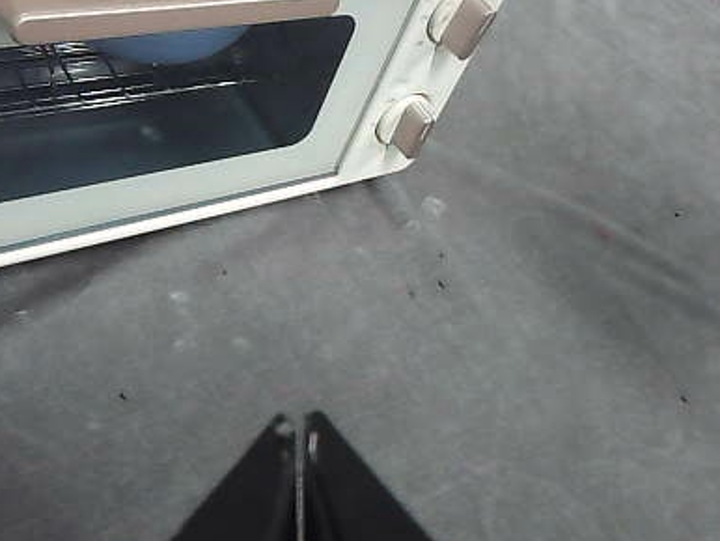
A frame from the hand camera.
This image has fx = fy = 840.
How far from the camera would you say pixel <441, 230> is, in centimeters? 57.6
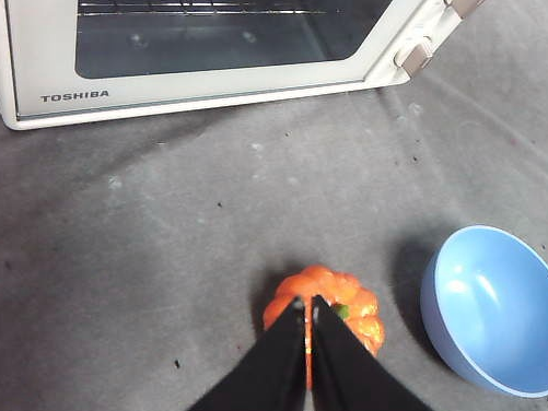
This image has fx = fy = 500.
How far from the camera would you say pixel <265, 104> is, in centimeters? 46.3
